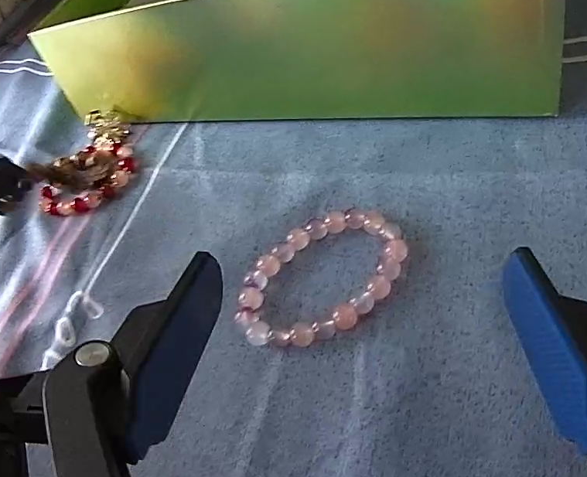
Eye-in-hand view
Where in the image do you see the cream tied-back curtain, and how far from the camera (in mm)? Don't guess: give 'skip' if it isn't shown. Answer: skip
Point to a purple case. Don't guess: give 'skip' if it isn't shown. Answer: skip
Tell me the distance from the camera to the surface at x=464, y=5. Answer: 144 mm.
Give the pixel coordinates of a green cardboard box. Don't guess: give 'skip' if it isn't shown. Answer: x=341, y=64
